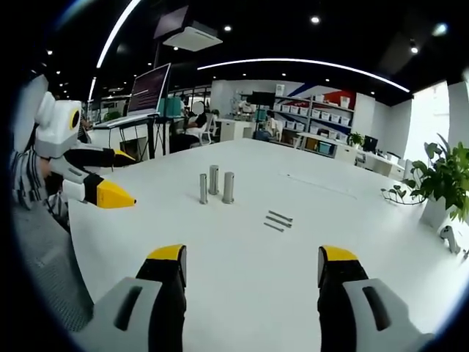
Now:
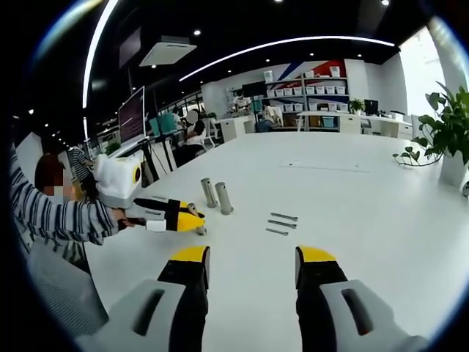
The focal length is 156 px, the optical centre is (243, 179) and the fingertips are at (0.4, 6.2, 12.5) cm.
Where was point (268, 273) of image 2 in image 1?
[265, 261]
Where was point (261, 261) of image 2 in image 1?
[258, 249]
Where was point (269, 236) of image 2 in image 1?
[266, 230]
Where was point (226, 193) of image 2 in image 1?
[232, 184]
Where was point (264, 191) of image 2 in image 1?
[263, 191]
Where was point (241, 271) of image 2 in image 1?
[239, 256]
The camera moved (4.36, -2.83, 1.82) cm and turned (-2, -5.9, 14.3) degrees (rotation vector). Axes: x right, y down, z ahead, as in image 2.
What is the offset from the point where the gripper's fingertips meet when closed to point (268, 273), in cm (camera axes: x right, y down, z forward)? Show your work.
Same point in image 1: (265, 261)
Lens distortion: large, but it has little effect on this depth
Corrected for the turn = (265, 261) rotated by (2, 5.9, -14.3) degrees = (300, 246)
Shift in x = 300 - 268 = 32 px
Pixels from centre = 300 - 243 = 57 px
Depth = (focal length × move right - pixels from centre × move ahead) / shift = (156 × 4.36 - 57 × 1.82) / 32 = (680.16 - 103.74) / 32 = 576.42 / 32 = 18.0 cm
Right of the camera ≈ 3.3 cm
Down from the camera ≈ 12.6 cm
Offset = (right, down, depth) - fingertips = (3.3, 12.6, 18.0) - (0.4, 6.2, 12.5) = (2.9, 6.4, 5.5) cm
Would the fingertips close on that exact spot? no
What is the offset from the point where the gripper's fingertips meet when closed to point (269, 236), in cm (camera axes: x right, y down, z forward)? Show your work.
Same point in image 1: (266, 230)
Lens distortion: small
Corrected for the turn = (266, 230) rotated by (2, 5.9, -14.3) degrees = (294, 216)
Shift in x = 294 - 269 = 25 px
Pixels from centre = 294 - 243 = 51 px
Depth = (focal length × move right - pixels from centre × move ahead) / shift = (156 × 4.36 - 51 × 1.82) / 25 = (680.16 - 92.82) / 25 = 587.34 / 25 = 23.5 cm
Right of the camera ≈ 4.2 cm
Down from the camera ≈ 9.1 cm
Offset = (right, down, depth) - fingertips = (4.2, 9.1, 23.5) - (0.4, 6.2, 12.5) = (3.8, 2.9, 11.0) cm
Would the fingertips close on that exact spot? no
